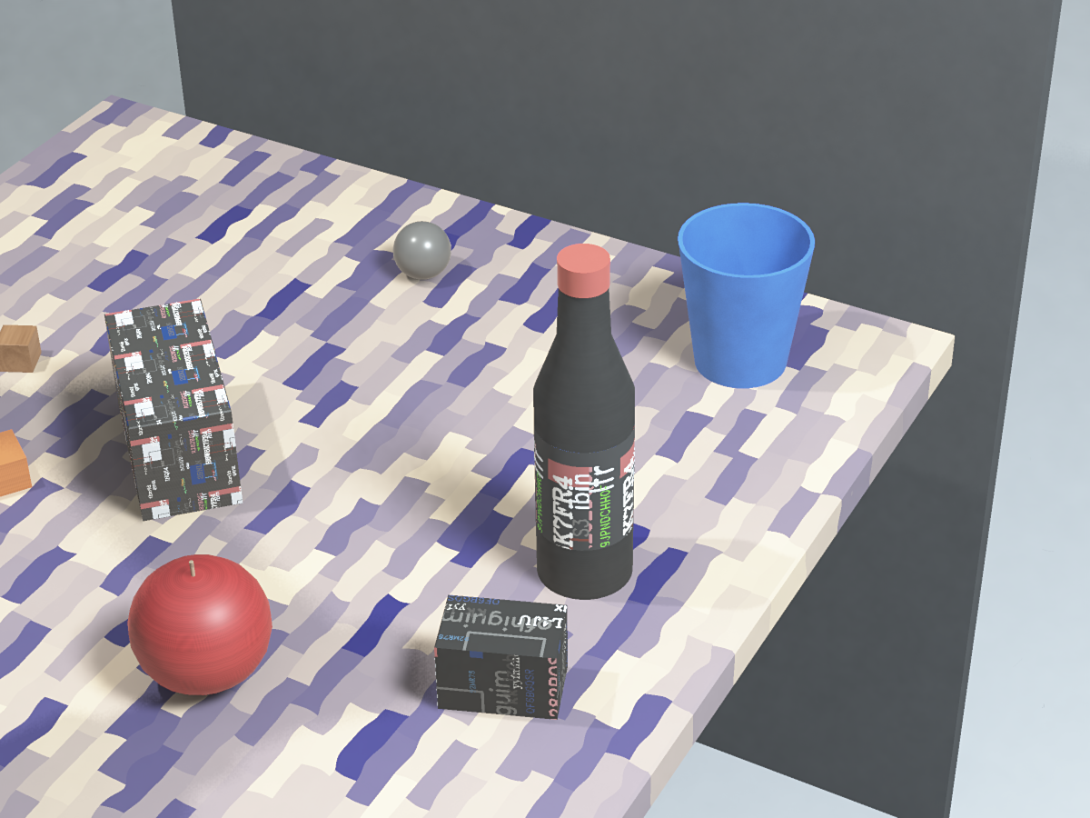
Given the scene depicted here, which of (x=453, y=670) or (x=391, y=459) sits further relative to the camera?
(x=391, y=459)

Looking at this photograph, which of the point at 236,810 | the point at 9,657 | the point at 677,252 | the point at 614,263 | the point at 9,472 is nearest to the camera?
the point at 236,810

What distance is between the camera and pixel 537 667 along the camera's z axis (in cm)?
128.2

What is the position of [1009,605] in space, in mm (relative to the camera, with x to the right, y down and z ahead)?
(471, 199, 2292)

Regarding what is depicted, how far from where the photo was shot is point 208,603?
1283mm

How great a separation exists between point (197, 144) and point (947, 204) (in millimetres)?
602

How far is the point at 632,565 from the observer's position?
4.612ft

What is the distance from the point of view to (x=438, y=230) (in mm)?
1650

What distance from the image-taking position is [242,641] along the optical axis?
4.231 feet

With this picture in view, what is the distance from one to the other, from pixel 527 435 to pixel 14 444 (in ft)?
1.105

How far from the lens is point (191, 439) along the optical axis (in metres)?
1.424

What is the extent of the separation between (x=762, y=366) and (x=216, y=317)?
15.64 inches

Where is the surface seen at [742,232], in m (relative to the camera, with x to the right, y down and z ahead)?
(0.137, -0.122, 1.565)

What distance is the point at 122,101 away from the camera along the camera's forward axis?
188.5 cm

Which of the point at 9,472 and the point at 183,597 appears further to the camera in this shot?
the point at 9,472

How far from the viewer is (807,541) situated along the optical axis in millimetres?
1429

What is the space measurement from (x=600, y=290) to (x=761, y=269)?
329mm
